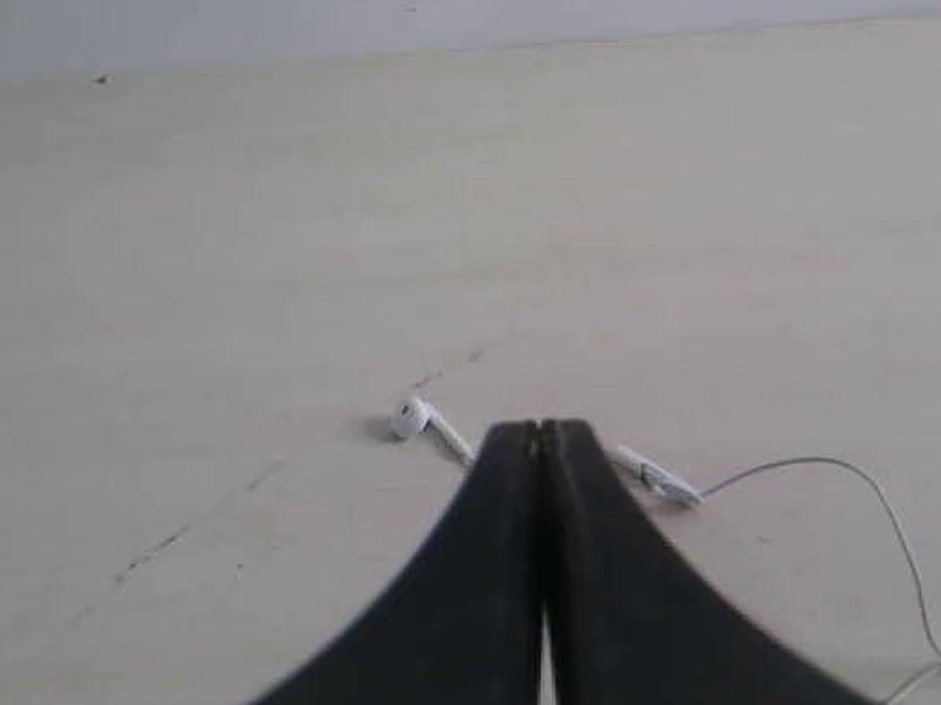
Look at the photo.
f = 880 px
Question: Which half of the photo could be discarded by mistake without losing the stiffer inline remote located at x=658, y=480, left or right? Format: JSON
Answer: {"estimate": "left"}

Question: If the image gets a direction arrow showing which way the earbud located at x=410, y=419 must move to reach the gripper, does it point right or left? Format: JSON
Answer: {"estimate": "right"}

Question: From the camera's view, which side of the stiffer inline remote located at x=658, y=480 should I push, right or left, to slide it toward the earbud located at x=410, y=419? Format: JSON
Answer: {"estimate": "right"}

